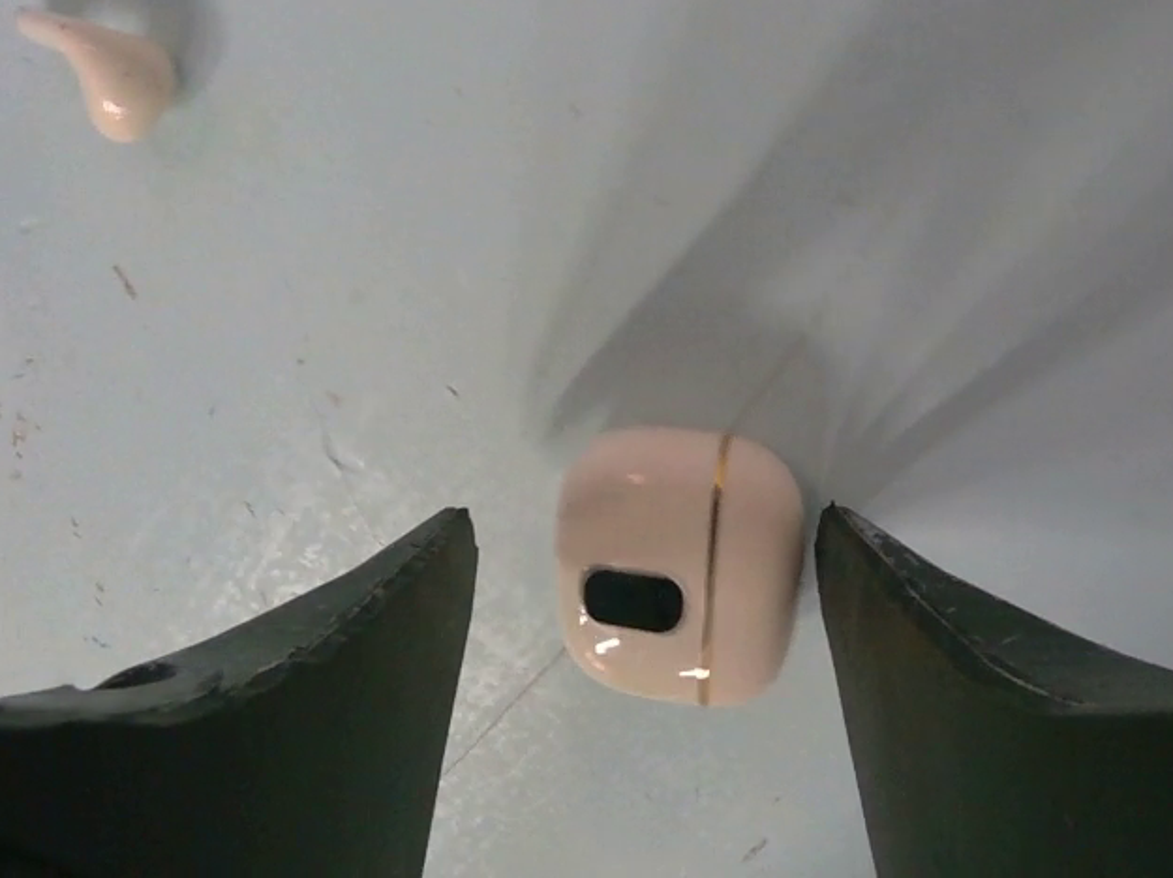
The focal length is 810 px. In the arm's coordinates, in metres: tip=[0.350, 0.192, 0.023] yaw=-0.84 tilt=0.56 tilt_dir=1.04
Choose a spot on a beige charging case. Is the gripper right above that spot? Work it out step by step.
Beige charging case: pixel (678, 548)
Spot straight below the gripper: (645, 524)
Offset right in the image ≈ 0.008 m
Offset up in the image ≈ 0.003 m
Image right, in the arm's axes = (cos(yaw), sin(yaw)) = (cos(-0.84), sin(-0.84)) = (0.667, -0.745)
Image up, in the arm's axes = (-sin(yaw), cos(yaw)) = (0.745, 0.667)
Move = offset right × image right + offset up × image up = 0.008 × (0.667, -0.745) + 0.003 × (0.745, 0.667) = (0.008, -0.004) m
Target = tip + move = (0.350, 0.192) + (0.008, -0.004) = (0.358, 0.188) m
Distance to move = √(0.008² + (-0.004)²) = 0.009 m
Lined up (within 0.02 m)? 0.009 < 0.02, so yes
